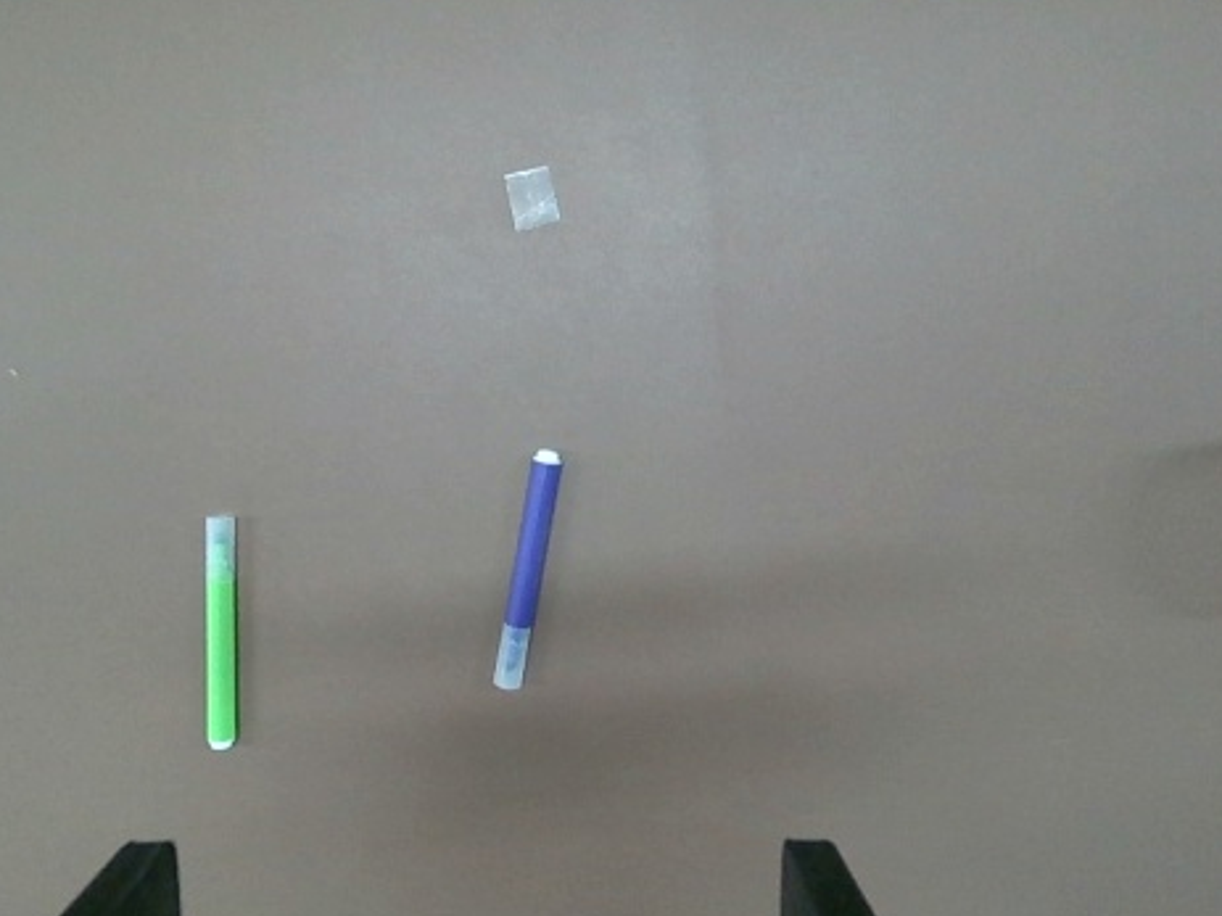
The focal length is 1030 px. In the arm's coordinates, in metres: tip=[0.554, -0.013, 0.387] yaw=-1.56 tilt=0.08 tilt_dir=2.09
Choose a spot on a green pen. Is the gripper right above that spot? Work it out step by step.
Green pen: pixel (217, 526)
Going straight down, the gripper lands at: (579, 500)
Gap right in the picture: about -0.200 m
Gap up in the picture: about -0.012 m
Picture right, in the arm's axes = (cos(yaw), sin(yaw)) = (cos(-1.56), sin(-1.56)) = (0.011, -1.000)
Picture up, in the arm's axes = (-sin(yaw), cos(yaw)) = (1.000, 0.011)
Move = gap right * picture right + gap up * picture up = -0.200 * (0.011, -1.000) + (-0.012) * (1.000, 0.011) = (-0.014, 0.200) m
New position = tip + move = (0.554, -0.013) + (-0.014, 0.200) = (0.540, 0.187) m
Length of the move = sqrt((-0.014)^2 + 0.200^2) = 0.200 m
Lined up (within 0.02 m)? 0.200 >= 0.02, so no
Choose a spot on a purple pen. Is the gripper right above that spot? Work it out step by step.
Purple pen: pixel (547, 465)
Going straight down, the gripper lands at: (579, 500)
Gap right in the picture: about -0.016 m
Gap up in the picture: about 0.020 m
Picture right, in the arm's axes = (cos(yaw), sin(yaw)) = (cos(-1.56), sin(-1.56)) = (0.011, -1.000)
Picture up, in the arm's axes = (-sin(yaw), cos(yaw)) = (1.000, 0.011)
Move = gap right * picture right + gap up * picture up = -0.016 * (0.011, -1.000) + 0.020 * (1.000, 0.011) = (0.020, 0.016) m
New position = tip + move = (0.554, -0.013) + (0.020, 0.016) = (0.574, 0.003) m
Length of the move = sqrt(0.020^2 + 0.016^2) = 0.026 m
Lined up (within 0.02 m)? 0.026 >= 0.02, so no
